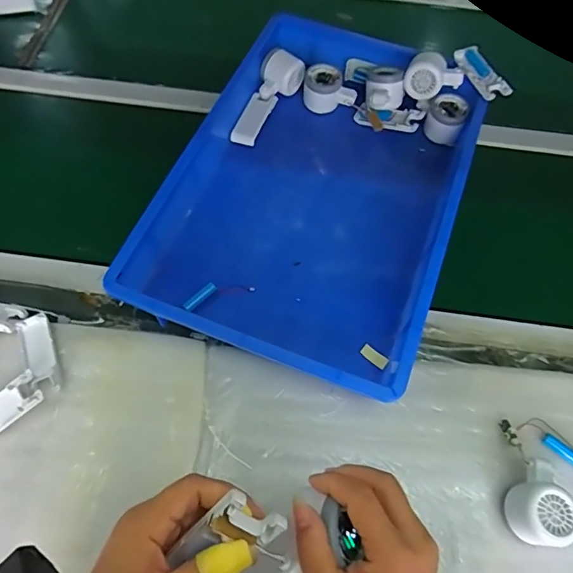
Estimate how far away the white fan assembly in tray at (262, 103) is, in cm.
73.7
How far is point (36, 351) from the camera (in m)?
0.567
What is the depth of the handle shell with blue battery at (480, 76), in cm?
70.6
